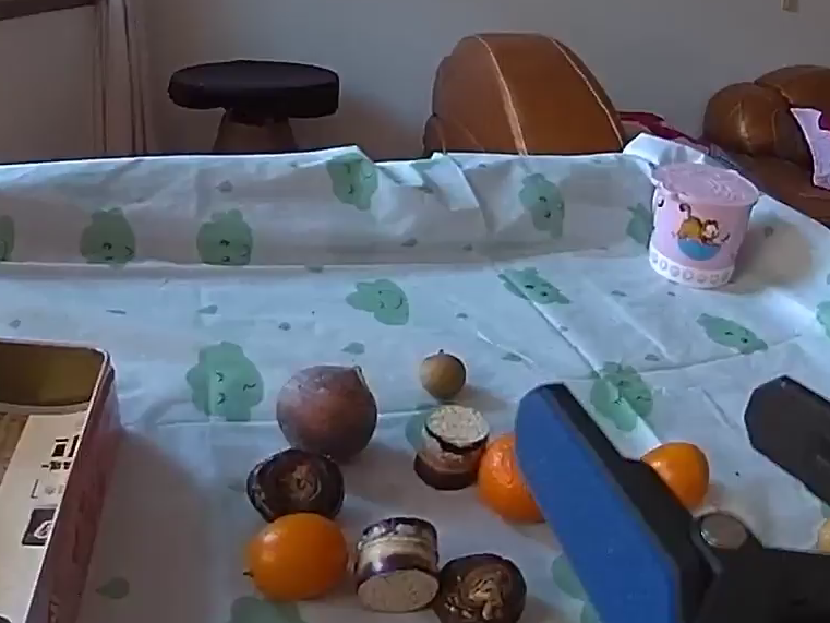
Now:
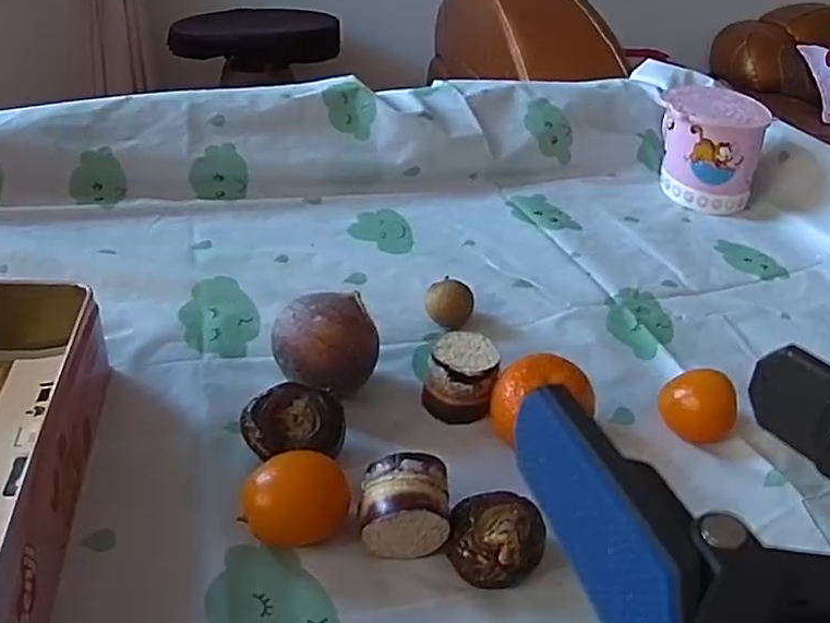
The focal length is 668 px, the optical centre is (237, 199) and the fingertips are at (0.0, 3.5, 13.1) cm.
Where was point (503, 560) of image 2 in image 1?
[486, 615]
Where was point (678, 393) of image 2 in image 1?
[655, 464]
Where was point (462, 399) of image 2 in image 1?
[453, 468]
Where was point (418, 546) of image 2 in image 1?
[409, 601]
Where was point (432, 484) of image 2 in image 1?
[424, 546]
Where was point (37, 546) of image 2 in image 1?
[61, 593]
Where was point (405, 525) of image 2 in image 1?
[398, 582]
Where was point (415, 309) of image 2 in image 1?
[409, 379]
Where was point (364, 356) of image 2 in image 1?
[363, 425]
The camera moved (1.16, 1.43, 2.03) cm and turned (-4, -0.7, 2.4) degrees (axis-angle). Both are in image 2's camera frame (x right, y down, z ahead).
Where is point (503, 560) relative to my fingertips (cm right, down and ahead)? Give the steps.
Match in image 1: (486, 615)
Lens distortion: too large to triangulate
Depth ≈ 18.8 cm
Right of the camera ≈ 9.0 cm
Down from the camera ≈ 12.1 cm
Offset = (right, down, depth) - fingertips = (9.0, 12.1, 18.8) - (0.0, 3.5, 13.1) = (9.0, 8.6, 5.7) cm
Would the fingertips close on that exact spot? no
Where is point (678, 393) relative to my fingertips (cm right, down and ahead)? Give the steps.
Match in image 1: (655, 464)
Lens distortion: too large to triangulate
Depth ≈ 24.5 cm
Right of the camera ≈ 20.0 cm
Down from the camera ≈ 8.8 cm
Offset = (right, down, depth) - fingertips = (20.0, 8.8, 24.5) - (0.0, 3.5, 13.1) = (20.0, 5.3, 11.4) cm
Would the fingertips close on that exact spot? no
